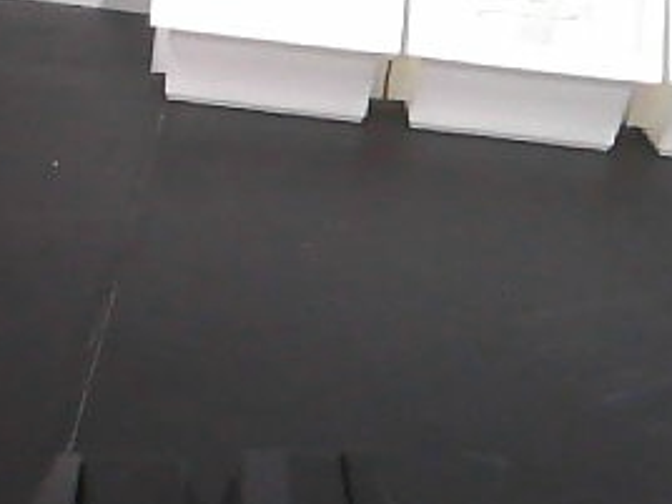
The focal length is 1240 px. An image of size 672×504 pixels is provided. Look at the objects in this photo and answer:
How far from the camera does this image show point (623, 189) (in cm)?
75.1

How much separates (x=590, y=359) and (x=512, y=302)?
53 millimetres

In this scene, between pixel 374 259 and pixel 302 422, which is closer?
pixel 302 422

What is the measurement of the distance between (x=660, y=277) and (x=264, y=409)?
0.844 feet

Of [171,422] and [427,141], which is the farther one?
[427,141]

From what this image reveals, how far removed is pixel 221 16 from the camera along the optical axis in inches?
29.63

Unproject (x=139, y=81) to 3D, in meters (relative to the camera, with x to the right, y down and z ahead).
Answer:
(-0.131, -0.113, 0.811)

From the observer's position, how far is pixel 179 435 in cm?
44.7

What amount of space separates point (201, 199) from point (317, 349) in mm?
155

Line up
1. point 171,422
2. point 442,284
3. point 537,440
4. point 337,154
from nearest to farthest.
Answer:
point 171,422 < point 537,440 < point 442,284 < point 337,154

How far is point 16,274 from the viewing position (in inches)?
21.24

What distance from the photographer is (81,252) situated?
0.567 meters

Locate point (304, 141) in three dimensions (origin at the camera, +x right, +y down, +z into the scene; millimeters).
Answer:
(-19, -67, 748)

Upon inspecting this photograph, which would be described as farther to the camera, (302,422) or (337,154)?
(337,154)

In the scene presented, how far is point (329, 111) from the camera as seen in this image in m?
0.795

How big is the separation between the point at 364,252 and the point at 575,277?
0.342 ft

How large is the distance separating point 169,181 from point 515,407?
0.244 m

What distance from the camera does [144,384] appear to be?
473mm

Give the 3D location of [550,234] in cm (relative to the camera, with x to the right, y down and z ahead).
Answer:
(11.2, -0.9, 66.9)

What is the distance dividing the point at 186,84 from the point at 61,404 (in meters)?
0.372

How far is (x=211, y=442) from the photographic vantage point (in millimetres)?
447

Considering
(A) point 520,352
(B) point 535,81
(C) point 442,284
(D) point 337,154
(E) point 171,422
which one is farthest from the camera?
(B) point 535,81

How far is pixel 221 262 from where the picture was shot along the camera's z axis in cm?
58.2
